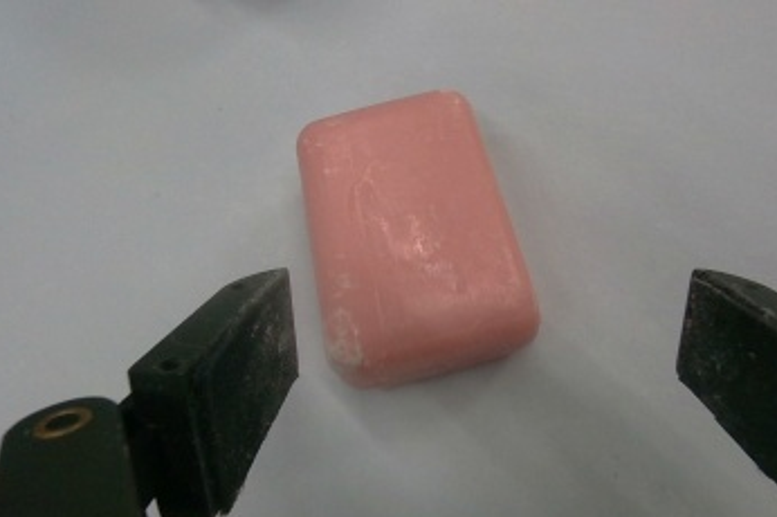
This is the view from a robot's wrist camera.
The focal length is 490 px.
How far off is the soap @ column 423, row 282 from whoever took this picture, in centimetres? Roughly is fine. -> Roughly 12 cm.
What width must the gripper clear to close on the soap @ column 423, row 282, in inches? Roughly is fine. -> Roughly 2 in.
